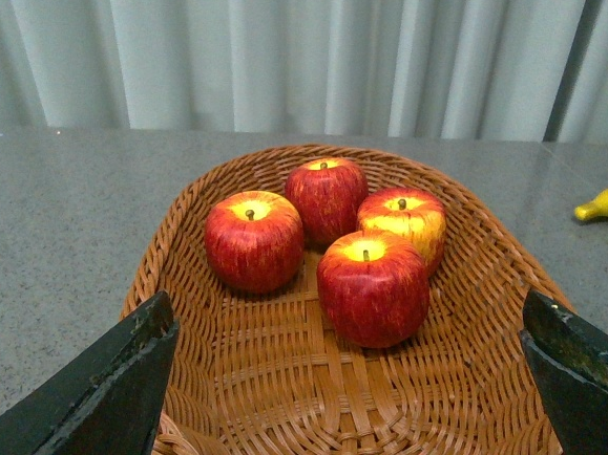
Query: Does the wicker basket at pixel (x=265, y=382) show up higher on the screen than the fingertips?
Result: No.
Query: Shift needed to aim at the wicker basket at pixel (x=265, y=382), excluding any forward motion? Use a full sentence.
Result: To line the gripper up with the wicker basket, it should move 1.2 inches to the left and 5.6 inches down.
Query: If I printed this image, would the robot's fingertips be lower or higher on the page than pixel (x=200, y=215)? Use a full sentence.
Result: The robot's fingertips are lower in the image.
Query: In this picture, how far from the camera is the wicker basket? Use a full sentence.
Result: The distance between the lens and the wicker basket is 9.7 inches.
